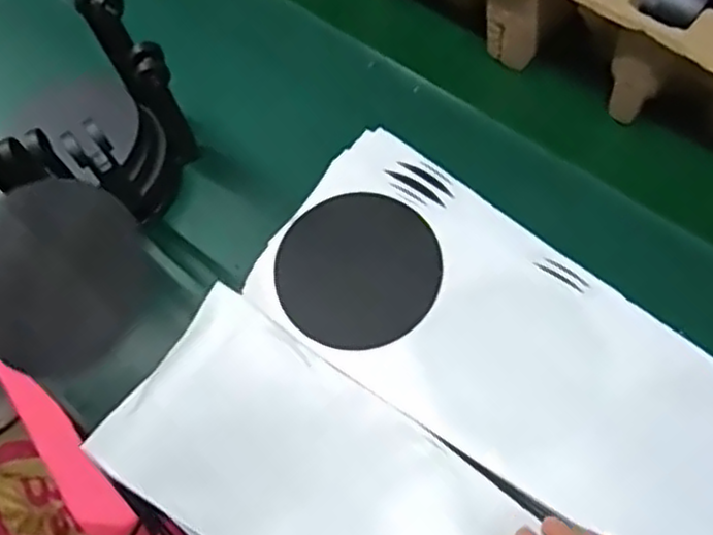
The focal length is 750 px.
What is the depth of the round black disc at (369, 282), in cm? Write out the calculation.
Endpoints: (273, 271), (443, 271)
Actual size ≈ 9.8 cm
Size in the image = 443 - 273 = 170 px
Depth = focal length * actual size / size in the image = 750 * 9.8 / 170 = 43.2 cm
